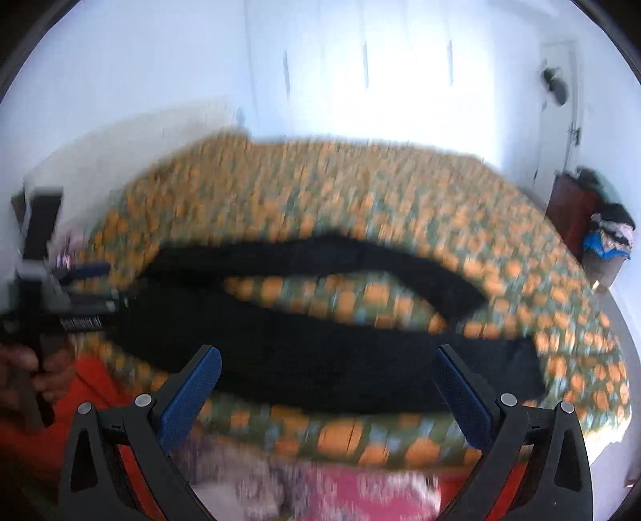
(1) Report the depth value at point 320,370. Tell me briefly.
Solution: The depth is 32.6 cm.
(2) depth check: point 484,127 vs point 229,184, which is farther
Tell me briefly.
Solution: The farther one is point 484,127.
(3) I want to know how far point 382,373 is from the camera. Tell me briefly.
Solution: I'd say 31.1 cm.
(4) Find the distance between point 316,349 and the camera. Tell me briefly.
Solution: 35.5 cm or so.
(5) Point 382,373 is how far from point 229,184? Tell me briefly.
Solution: About 104.3 cm.
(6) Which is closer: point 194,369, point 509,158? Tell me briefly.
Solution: Point 194,369 is in front.
